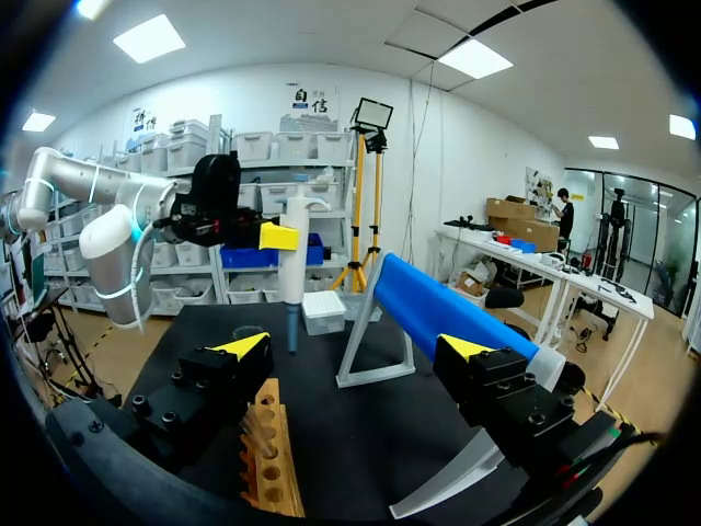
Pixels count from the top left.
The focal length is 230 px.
camera-to-pixel (526, 249) distance (m) ... 1.6
depth separation the tip box @ (325, 311) to pixel (386, 178) (m) ... 1.8
farther from camera (pixel (306, 93) vs pixel (359, 168)) ... pixel (306, 93)
range to pixel (329, 121) (m) ... 2.1
pixel (250, 96) distance from lens (m) ... 1.8
pixel (168, 228) observed depth (m) ... 0.2
